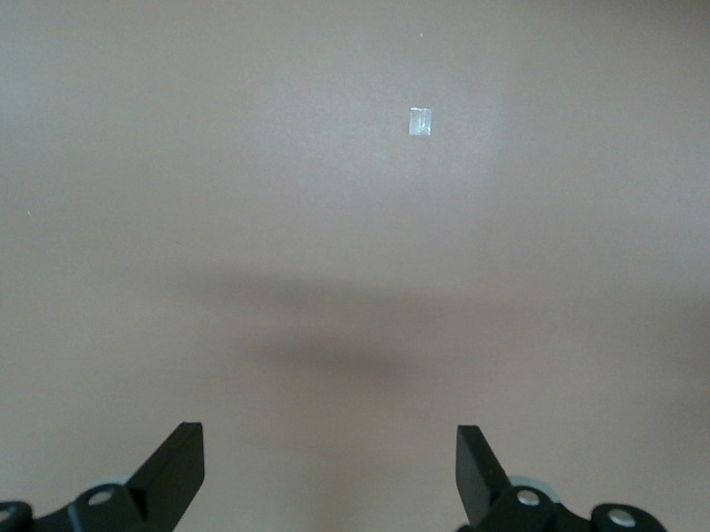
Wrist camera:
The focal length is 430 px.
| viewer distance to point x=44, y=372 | 54.7 cm |
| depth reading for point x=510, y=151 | 49.1 cm |
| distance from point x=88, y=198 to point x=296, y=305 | 27.7 cm |
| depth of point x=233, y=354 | 54.0 cm |
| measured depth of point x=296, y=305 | 52.7 cm |
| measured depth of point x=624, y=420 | 55.2 cm |
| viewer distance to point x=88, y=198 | 50.5 cm |
